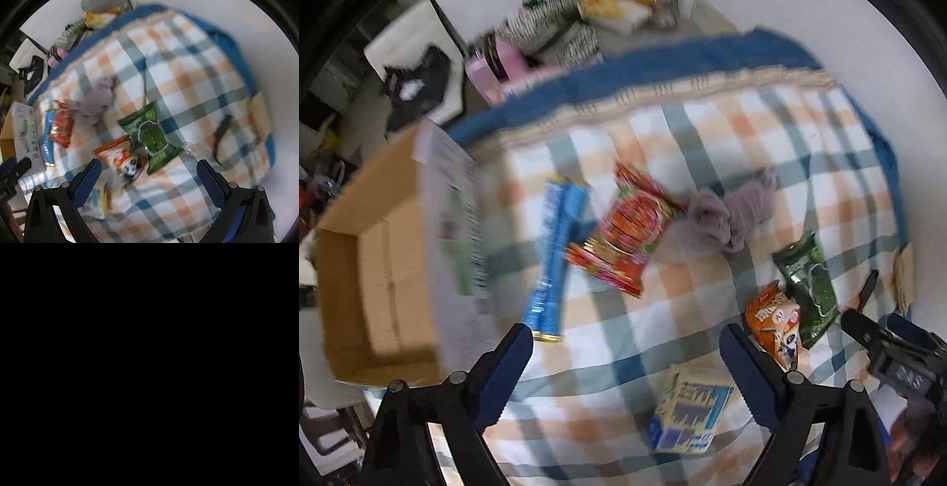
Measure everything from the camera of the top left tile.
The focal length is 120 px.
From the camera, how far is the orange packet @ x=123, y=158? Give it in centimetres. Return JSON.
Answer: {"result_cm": 23.3}
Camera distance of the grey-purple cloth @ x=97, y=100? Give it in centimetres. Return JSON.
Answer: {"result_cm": 27.4}
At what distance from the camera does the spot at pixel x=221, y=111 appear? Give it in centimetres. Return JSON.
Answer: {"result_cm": 26.6}
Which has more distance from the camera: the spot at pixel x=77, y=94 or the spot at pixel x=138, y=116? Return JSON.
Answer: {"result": "spot at pixel x=77, y=94"}
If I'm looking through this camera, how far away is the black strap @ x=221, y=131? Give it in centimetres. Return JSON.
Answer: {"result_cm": 26.7}
